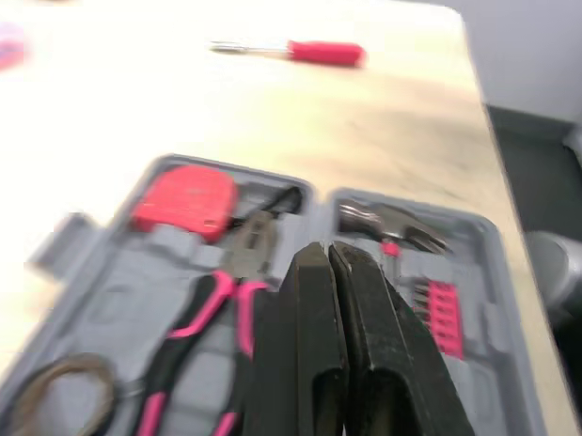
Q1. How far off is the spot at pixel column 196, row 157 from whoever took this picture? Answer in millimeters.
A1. About 267 millimeters.

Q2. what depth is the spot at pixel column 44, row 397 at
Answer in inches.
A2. Somewhere near 6.5 inches.

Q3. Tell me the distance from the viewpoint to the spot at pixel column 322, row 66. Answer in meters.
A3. Looks like 0.410 meters.

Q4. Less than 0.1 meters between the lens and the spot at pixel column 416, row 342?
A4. Yes

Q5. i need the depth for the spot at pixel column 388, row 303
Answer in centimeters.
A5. Maybe 6.8 centimeters.

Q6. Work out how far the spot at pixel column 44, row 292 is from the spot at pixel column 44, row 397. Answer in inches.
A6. About 2.5 inches, straight-line.

